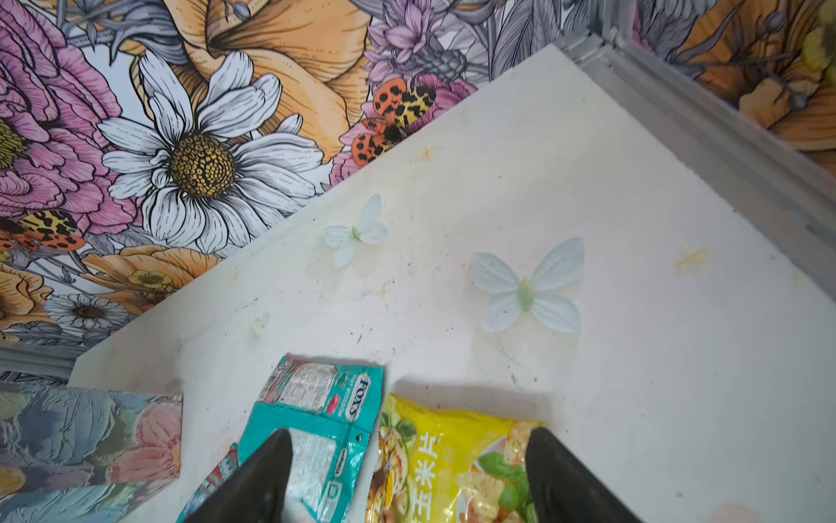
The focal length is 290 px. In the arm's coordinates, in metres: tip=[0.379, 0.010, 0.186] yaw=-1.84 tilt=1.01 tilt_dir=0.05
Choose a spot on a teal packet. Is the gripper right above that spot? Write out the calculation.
Teal packet: pixel (325, 434)
Going straight down, the gripper lands at: (502, 437)
Error right in the image ~ -0.160 m
Error up in the image ~ 0.000 m
Image right, in the arm's axes = (cos(yaw), sin(yaw)) = (cos(-1.84), sin(-1.84)) = (-0.266, -0.964)
Image up, in the arm's axes = (-sin(yaw), cos(yaw)) = (0.964, -0.266)
Move = error right * image right + error up * image up = -0.160 * (-0.266, -0.964) + 0.000 * (0.964, -0.266) = (0.043, 0.154) m
New position = tip + move = (0.379, 0.010) + (0.043, 0.154) = (0.422, 0.164) m
Length of the move = sqrt(0.043**2 + 0.154**2) = 0.160 m
Lined up (within 0.02 m)? 0.160 >= 0.02, so no
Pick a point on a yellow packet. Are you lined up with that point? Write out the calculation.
Yellow packet: pixel (451, 452)
Going straight down, the gripper lands at: (502, 437)
Error right in the image ~ -0.039 m
Error up in the image ~ -0.010 m
Image right, in the arm's axes = (cos(yaw), sin(yaw)) = (cos(-1.84), sin(-1.84)) = (-0.266, -0.964)
Image up, in the arm's axes = (-sin(yaw), cos(yaw)) = (0.964, -0.266)
Move = error right * image right + error up * image up = -0.039 * (-0.266, -0.964) + (-0.010) * (0.964, -0.266) = (0.001, 0.040) m
New position = tip + move = (0.379, 0.010) + (0.001, 0.040) = (0.380, 0.050) m
Length of the move = sqrt(0.001**2 + 0.040**2) = 0.040 m
Lined up (within 0.02 m)? 0.040 >= 0.02, so no
